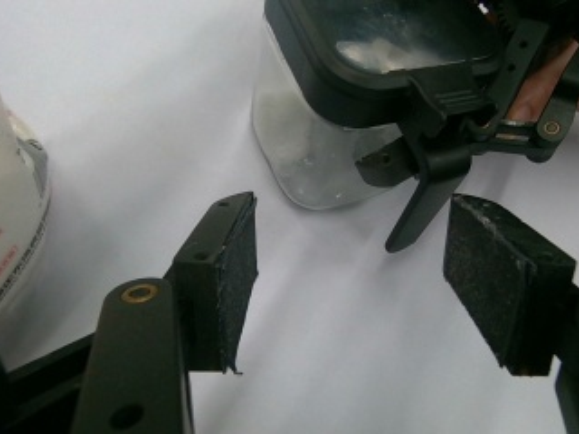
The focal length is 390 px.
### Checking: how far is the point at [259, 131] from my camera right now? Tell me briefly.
Approximately 195 millimetres.

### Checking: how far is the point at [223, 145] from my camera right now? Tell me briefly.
Approximately 202 millimetres.

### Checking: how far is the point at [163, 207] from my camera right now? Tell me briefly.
Approximately 182 millimetres.

